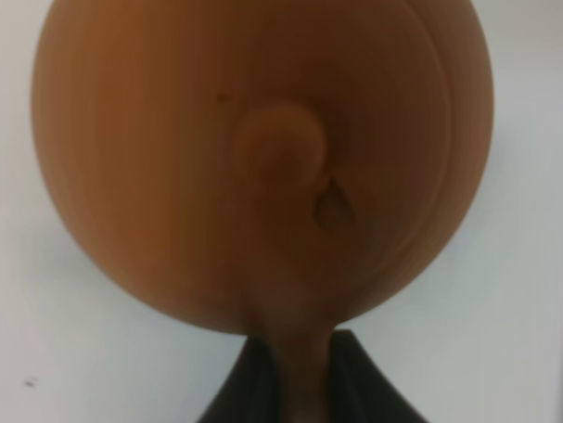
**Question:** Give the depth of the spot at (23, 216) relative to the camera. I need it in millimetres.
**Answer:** 182

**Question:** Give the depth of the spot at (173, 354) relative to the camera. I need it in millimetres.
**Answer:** 230

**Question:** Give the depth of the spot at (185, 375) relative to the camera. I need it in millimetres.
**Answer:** 237

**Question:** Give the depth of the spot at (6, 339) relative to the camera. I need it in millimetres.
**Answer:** 194

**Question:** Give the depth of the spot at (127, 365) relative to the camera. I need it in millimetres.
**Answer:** 221

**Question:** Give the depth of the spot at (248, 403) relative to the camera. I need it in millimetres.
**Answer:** 88

